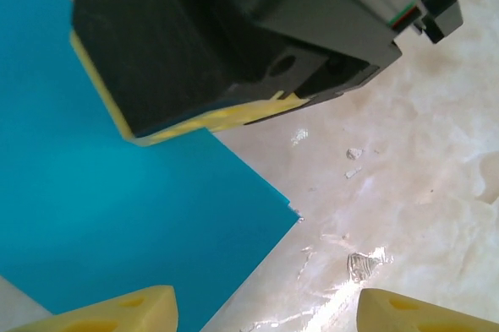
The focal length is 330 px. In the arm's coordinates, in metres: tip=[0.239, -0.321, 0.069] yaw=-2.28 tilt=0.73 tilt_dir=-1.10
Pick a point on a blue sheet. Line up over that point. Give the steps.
Blue sheet: at (95, 238)
Spot straight below the gripper: (226, 284)
Gap right in the image ≈ -0.053 m
Gap up in the image ≈ 0.018 m
Image right, in the arm's axes = (cos(yaw), sin(yaw)) = (cos(-2.28), sin(-2.28)) = (-0.651, -0.759)
Image up, in the arm's axes = (-sin(yaw), cos(yaw)) = (0.759, -0.651)
Move = gap right × image right + gap up × image up = -0.053 × (-0.651, -0.759) + 0.018 × (0.759, -0.651) = (0.048, 0.029) m
Target = tip + move = (0.239, -0.321) + (0.048, 0.029) = (0.287, -0.292) m
Distance to move = √(0.048² + 0.029²) = 0.056 m
Lined up before moving (within 0.02 m)? 0.056 ≥ 0.02, so no
